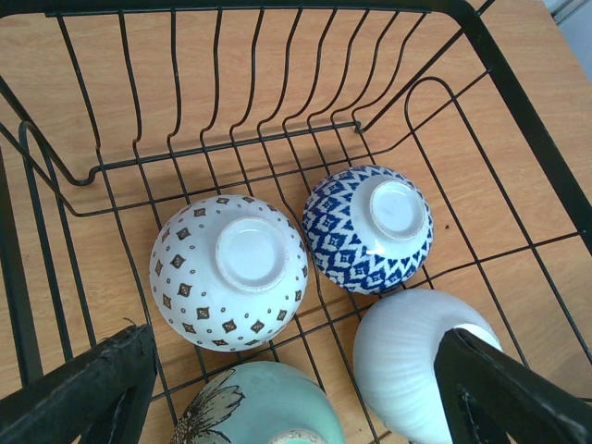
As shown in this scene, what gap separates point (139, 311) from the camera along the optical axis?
26.7cm

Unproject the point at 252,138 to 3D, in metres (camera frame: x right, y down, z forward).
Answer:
(-0.039, -0.078, 0.347)

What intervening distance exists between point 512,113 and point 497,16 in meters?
0.434

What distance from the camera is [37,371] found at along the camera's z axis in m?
0.121

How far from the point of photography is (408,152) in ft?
1.350

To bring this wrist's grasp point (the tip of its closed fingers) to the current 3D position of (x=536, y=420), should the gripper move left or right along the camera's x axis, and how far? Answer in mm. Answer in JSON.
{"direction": "right", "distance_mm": 38}

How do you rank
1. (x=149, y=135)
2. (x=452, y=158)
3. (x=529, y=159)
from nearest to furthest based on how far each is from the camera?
(x=149, y=135)
(x=452, y=158)
(x=529, y=159)

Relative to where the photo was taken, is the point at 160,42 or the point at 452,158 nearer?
the point at 160,42

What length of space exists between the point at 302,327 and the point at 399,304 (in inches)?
3.23

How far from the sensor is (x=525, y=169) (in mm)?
473

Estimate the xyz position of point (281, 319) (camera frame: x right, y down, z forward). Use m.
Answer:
(-0.008, 0.068, 0.245)

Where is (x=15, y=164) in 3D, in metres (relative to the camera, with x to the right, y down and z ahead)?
(-0.210, -0.042, 0.271)

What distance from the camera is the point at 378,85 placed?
0.430 meters

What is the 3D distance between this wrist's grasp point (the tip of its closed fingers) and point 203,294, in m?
0.138

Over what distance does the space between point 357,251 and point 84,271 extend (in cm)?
20.3

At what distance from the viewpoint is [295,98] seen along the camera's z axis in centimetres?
38.2

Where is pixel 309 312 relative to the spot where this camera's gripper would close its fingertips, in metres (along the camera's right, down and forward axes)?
(0.013, 0.046, 0.215)

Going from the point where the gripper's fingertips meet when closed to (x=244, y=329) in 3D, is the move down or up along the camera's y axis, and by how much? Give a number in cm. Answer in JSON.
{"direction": "down", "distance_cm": 3.7}

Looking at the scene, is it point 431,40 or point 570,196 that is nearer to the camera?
point 570,196

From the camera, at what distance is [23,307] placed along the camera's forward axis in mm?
121

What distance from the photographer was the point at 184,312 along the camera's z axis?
22.7 centimetres

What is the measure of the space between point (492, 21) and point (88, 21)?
0.570 metres

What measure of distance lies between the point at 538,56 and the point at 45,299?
2.390ft

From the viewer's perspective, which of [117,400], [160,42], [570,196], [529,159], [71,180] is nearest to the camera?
[117,400]

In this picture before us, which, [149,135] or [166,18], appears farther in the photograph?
[166,18]

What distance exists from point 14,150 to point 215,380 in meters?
0.231

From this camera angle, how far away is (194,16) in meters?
0.373
